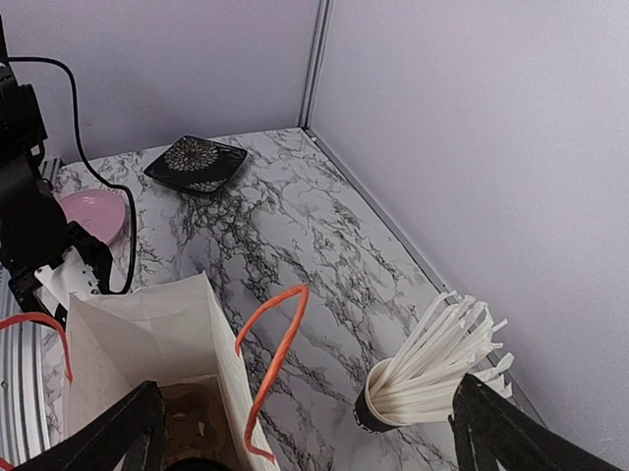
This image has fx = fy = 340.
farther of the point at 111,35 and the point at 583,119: point at 111,35
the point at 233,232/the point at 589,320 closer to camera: point at 589,320
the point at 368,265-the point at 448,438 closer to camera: point at 448,438
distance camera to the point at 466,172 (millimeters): 547
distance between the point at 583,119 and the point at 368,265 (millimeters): 455
